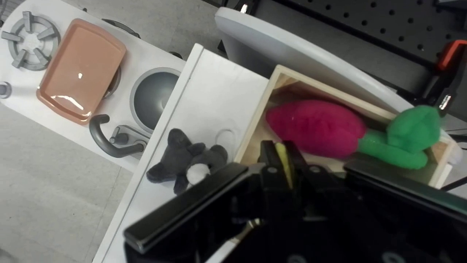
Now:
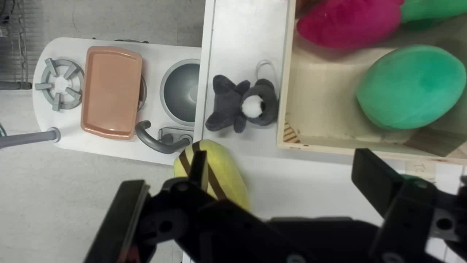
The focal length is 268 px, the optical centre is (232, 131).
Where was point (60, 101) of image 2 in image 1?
[24, 59]
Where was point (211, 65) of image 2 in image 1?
[176, 111]
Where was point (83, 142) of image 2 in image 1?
[32, 109]
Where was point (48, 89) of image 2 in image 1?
[15, 41]
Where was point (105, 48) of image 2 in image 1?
[92, 26]
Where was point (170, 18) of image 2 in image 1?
[174, 15]
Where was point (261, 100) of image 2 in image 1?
[208, 171]
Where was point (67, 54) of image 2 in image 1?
[49, 15]
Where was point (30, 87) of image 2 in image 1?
[0, 26]
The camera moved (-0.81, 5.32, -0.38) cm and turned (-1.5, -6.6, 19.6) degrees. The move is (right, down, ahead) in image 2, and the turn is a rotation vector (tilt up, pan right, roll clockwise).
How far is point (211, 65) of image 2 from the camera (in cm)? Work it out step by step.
Match in image 1: (176, 111)
Lens distortion: small
With the camera's turn undone = (176, 111) rotated by (1.5, 6.6, -19.6) degrees = (202, 119)
Disparity in y = 119 - 65 = 54 px
Pixels from centre = 119 - 131 = -12 px
Depth = (focal length · move down - pixels from centre · move ahead) / disparity = (268 · 5.32 - (-12) · (-0.38)) / 54 = (1425.76 - 4.56) / 54 = 1421.2 / 54 = 26.3 cm
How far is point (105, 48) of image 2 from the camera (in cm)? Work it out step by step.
Match in image 1: (92, 26)
Lens distortion: small
With the camera's turn undone = (92, 26) rotated by (1.5, 6.6, -19.6) degrees = (102, 70)
Disparity in y = 70 - 48 = 22 px
Pixels from centre = 70 - 131 = -61 px
Depth = (focal length · move down - pixels from centre · move ahead) / disparity = (268 · 5.32 - (-61) · (-0.38)) / 22 = (1425.76 - 23.18) / 22 = 1402.58 / 22 = 63.8 cm
